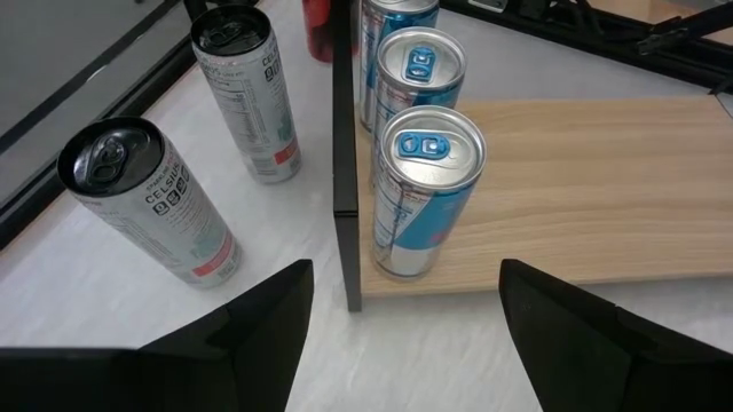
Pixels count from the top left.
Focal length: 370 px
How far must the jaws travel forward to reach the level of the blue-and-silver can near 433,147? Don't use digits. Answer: three inches
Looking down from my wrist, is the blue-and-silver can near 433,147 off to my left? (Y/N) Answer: N
